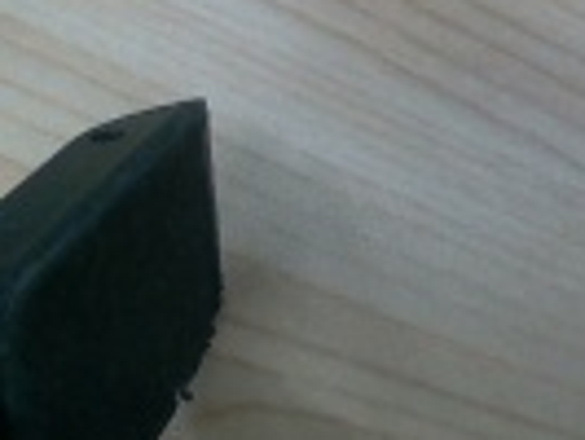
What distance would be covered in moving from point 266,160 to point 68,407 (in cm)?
4.6

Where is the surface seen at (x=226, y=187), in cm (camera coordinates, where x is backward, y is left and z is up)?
(-11.2, 0.7, 0.4)

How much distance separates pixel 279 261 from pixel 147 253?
2.8cm

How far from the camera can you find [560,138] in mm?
105

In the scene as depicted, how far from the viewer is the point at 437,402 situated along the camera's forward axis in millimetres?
98

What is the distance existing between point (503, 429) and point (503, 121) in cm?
3.4

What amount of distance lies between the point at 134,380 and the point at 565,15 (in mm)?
65

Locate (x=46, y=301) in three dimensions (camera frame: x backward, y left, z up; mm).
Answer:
(-68, 15, -5)

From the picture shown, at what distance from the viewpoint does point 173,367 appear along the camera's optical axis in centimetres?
8.8

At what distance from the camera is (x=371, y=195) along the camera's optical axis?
108mm

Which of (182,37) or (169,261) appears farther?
(182,37)

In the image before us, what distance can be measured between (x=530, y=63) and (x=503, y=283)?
0.027 metres

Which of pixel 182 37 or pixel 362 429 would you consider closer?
pixel 362 429

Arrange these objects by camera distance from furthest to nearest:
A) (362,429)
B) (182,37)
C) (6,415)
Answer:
(182,37), (362,429), (6,415)

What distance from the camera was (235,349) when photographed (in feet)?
0.343

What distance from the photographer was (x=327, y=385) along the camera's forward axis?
0.101 metres

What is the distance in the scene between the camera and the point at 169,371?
8.6cm

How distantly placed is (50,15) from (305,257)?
47 millimetres

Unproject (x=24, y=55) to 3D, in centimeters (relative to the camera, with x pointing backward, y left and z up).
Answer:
(-12.4, 3.2, 2.0)

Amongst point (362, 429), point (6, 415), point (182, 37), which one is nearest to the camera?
point (6, 415)

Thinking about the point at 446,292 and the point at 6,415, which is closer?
the point at 6,415

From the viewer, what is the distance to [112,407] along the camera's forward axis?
7.7 cm

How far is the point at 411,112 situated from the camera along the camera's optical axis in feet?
0.362
